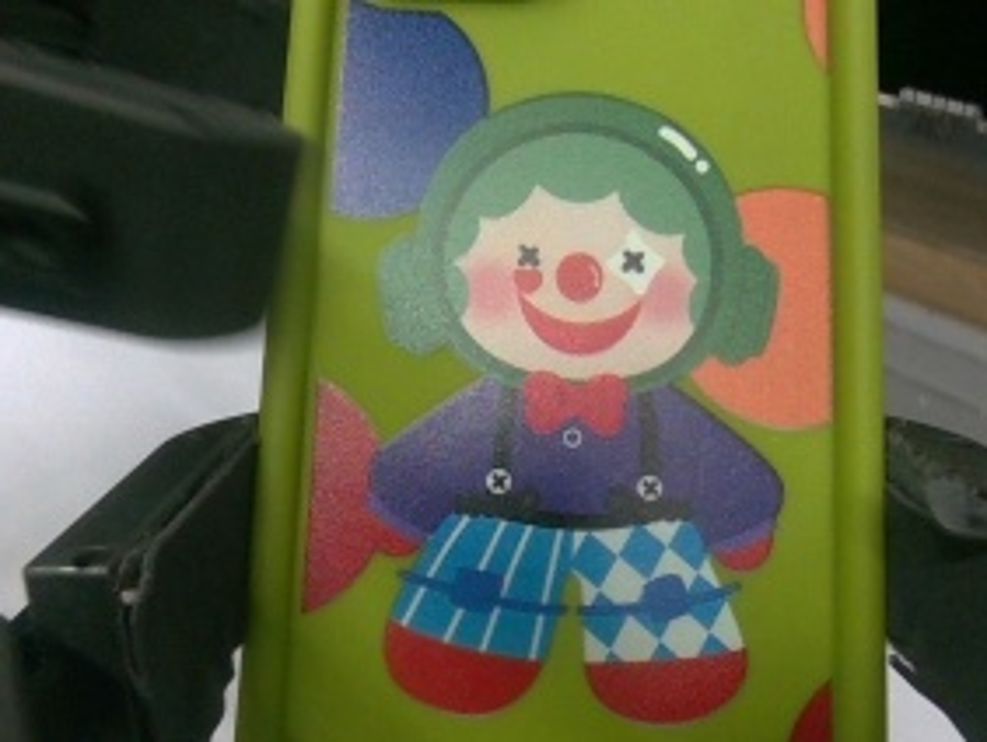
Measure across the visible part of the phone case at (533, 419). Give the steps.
Actual span ≈ 6.7 cm
Edges: (264, 419), (880, 419)
Span in pixels = 880 − 264 = 616 px
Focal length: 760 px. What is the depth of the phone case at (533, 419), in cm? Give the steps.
Distance = focal length × actual span / span in pixels = 760 × 6.7 / 616 = 8.3 cm
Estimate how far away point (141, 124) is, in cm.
6.6
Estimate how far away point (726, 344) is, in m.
0.08
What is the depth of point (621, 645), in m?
0.08
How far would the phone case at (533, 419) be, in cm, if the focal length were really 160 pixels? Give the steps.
Distance = focal length × actual span / span in pixels = 160 × 6.7 / 616 = 1.7 cm
